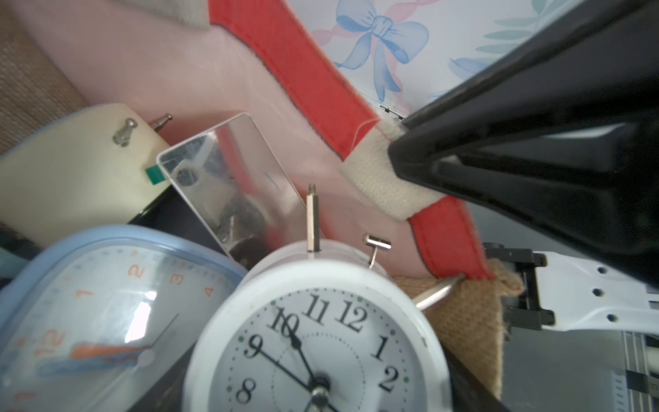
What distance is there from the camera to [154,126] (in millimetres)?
151

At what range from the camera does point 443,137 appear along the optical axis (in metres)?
0.079

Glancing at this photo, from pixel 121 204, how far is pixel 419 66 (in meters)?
0.444

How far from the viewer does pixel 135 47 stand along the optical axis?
12.3 centimetres

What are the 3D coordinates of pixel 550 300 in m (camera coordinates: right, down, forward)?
(0.196, 0.074, 0.200)

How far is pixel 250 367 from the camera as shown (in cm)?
7.1

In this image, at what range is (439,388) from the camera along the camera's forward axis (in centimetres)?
6.7

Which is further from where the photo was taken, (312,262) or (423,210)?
(423,210)

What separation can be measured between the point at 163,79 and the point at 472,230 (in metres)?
0.180

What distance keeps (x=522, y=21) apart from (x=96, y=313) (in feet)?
1.593

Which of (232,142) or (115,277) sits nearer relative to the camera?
(115,277)

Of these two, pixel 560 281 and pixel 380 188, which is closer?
pixel 380 188

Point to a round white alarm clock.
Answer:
(320,339)

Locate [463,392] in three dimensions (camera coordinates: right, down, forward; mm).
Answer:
(39, 48, 65)

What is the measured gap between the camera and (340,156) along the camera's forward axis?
0.113 metres

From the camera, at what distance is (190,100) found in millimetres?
144

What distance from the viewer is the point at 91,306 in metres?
0.095

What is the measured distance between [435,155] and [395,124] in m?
0.021
